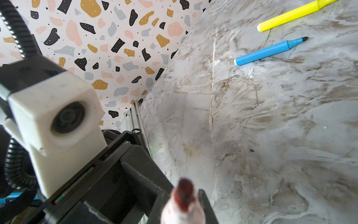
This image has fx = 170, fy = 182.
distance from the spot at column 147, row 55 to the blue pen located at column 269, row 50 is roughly 48 cm
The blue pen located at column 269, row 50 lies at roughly 28 cm from the camera.
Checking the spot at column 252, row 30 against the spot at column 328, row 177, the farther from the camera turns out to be the spot at column 252, row 30.
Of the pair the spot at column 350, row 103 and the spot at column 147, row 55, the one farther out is the spot at column 147, row 55.
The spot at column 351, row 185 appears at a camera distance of 16 cm.
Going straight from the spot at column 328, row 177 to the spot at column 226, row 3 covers 48 cm.
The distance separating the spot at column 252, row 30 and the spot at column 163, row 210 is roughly 38 cm.
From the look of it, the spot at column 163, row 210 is 7 cm from the camera.
